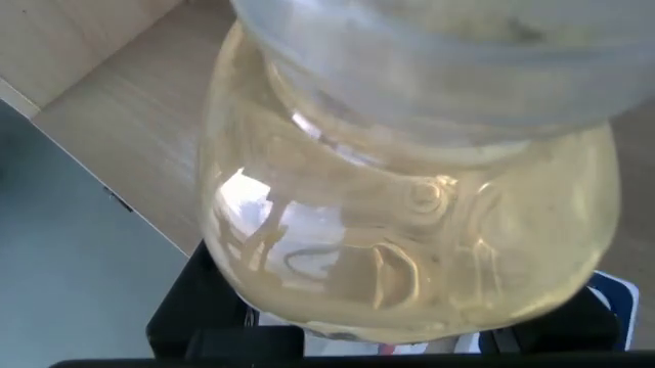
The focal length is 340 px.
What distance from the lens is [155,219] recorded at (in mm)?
346

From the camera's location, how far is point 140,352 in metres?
0.916

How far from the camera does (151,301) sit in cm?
96.5

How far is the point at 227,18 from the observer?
524 mm

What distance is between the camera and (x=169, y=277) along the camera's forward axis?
99.9cm
